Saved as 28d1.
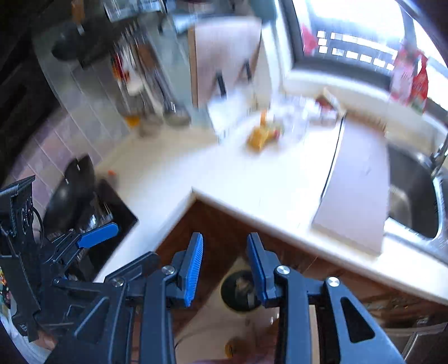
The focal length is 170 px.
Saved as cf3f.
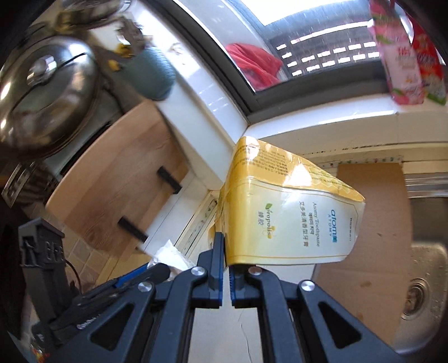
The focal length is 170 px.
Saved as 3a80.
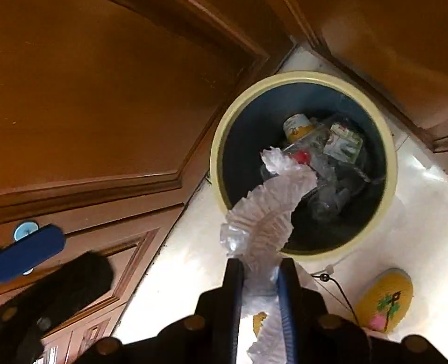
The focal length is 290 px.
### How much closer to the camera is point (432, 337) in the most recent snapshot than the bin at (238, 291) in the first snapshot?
42.0 cm

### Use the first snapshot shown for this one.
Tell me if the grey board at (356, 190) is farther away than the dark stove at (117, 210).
No

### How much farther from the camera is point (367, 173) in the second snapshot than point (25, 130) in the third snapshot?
3.8 cm

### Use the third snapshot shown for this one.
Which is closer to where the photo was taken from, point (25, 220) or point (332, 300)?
Point (25, 220)

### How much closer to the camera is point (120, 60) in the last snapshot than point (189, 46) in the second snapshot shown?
11.6 cm

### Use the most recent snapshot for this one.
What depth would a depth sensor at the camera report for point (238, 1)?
31.8 cm

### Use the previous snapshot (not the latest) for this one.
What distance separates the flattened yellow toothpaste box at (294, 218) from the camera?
10.0 cm

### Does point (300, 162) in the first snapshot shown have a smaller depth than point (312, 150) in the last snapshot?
Yes

